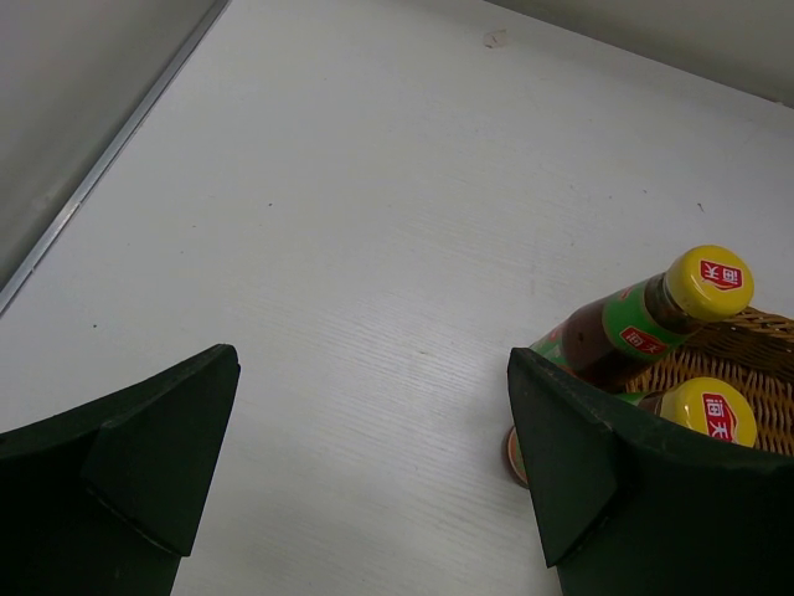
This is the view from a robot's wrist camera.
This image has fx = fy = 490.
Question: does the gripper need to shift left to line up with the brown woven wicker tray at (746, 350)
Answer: No.

